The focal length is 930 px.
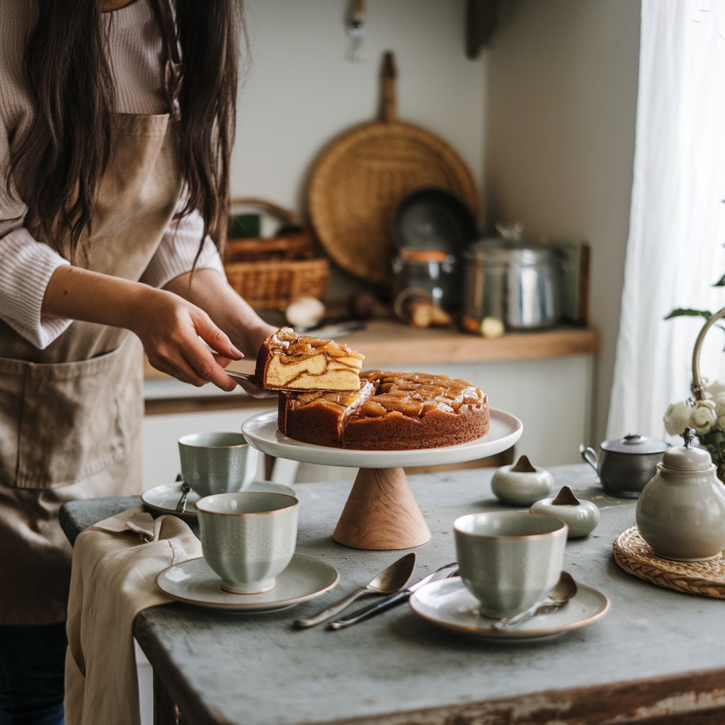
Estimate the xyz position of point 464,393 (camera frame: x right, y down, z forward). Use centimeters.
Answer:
(13, 4, 118)

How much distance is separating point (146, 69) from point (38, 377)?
510mm

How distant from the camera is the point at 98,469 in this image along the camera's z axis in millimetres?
1532

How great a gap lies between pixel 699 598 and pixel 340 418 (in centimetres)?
44

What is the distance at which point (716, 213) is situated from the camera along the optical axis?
79.0 inches

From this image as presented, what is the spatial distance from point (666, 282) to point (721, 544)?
1.25 metres

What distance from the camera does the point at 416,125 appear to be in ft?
9.91

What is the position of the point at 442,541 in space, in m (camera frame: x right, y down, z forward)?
(0.10, 0.22, 1.14)

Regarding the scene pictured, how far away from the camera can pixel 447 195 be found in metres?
2.96

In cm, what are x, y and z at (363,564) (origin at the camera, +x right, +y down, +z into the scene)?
(0, 23, 106)

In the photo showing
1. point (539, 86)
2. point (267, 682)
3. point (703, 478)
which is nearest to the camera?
point (267, 682)

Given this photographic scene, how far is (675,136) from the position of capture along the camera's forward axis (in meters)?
2.11

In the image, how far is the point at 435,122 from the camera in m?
3.06

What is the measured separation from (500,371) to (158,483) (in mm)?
960

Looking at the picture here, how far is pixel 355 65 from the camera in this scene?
116 inches

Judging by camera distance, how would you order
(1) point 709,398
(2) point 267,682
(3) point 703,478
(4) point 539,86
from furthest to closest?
(4) point 539,86, (1) point 709,398, (3) point 703,478, (2) point 267,682

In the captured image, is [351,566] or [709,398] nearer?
[351,566]

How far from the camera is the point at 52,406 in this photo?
148 cm

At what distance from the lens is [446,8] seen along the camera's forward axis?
9.86ft

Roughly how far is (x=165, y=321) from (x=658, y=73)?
147 cm

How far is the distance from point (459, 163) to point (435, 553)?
7.00 ft

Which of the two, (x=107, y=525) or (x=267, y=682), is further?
(x=107, y=525)

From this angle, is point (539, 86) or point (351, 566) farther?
point (539, 86)
